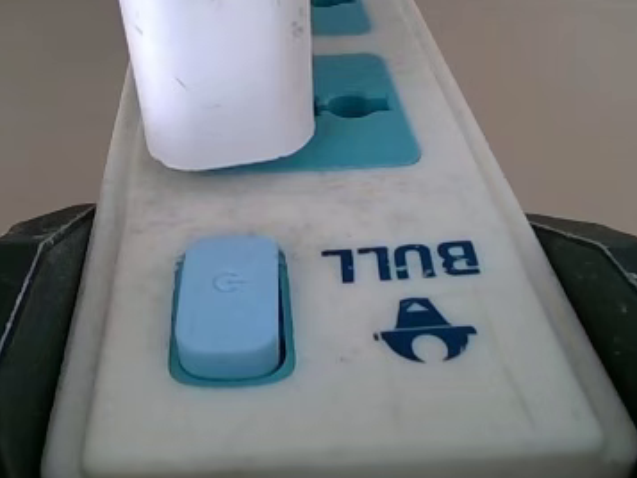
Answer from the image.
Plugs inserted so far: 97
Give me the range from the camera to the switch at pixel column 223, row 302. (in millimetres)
72 millimeters
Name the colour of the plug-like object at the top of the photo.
White
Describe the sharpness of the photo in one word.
Soft
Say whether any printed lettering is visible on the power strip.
Yes, there is.
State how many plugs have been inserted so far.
97 plugs
